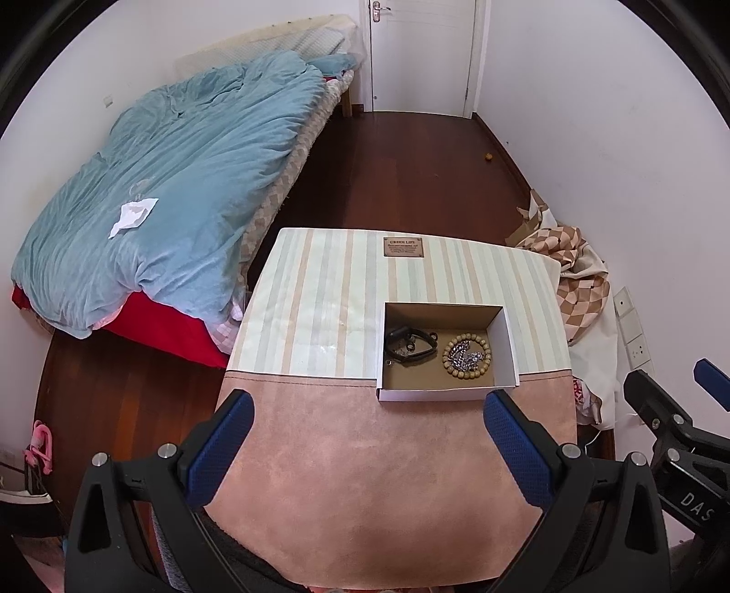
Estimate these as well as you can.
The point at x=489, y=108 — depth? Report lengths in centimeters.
156.9 cm.
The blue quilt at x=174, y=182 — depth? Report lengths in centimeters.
42.1 cm.
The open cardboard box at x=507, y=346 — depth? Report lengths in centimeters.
34.7 cm.
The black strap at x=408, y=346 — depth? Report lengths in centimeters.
41.5 cm.
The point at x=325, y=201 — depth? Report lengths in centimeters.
128.8 cm.
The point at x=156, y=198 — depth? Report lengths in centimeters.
39.4 cm.
